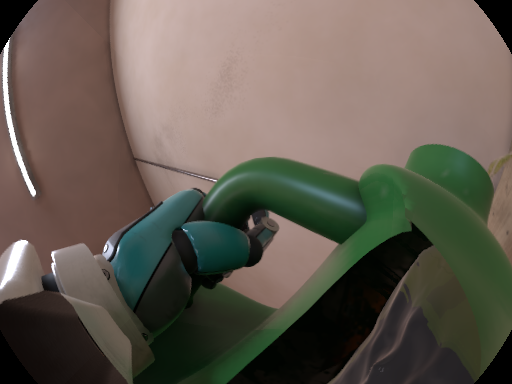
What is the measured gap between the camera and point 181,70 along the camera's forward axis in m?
0.417

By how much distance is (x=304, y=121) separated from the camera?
0.321 metres

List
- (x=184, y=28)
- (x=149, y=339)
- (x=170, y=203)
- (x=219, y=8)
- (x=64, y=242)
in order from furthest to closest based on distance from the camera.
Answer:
(x=64, y=242) → (x=184, y=28) → (x=219, y=8) → (x=170, y=203) → (x=149, y=339)

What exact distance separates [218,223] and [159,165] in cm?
88.2

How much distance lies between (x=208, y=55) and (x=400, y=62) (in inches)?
16.84

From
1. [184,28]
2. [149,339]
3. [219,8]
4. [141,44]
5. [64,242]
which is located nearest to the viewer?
[149,339]

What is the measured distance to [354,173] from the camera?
1.029 feet

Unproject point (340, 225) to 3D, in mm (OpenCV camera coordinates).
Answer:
(26, 10, 48)

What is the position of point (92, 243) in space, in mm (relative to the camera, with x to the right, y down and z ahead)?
(-1213, 382, 856)

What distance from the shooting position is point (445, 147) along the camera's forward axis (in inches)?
1.14

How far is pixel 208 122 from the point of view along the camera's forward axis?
1.544ft

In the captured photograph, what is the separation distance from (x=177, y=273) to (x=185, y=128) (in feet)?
1.965

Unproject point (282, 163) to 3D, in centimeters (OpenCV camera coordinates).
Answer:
(1.0, -1.1, 6.4)

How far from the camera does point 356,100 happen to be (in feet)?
0.792

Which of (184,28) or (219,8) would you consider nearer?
(219,8)

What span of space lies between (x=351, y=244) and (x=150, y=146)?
0.991 m

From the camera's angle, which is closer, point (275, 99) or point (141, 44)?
point (275, 99)

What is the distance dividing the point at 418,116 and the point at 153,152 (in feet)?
3.369

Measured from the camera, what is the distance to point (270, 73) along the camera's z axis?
0.301m

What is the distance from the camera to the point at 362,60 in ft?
0.640

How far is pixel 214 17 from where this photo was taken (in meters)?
0.269

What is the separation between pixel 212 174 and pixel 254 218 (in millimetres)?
514

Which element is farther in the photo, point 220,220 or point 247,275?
point 247,275
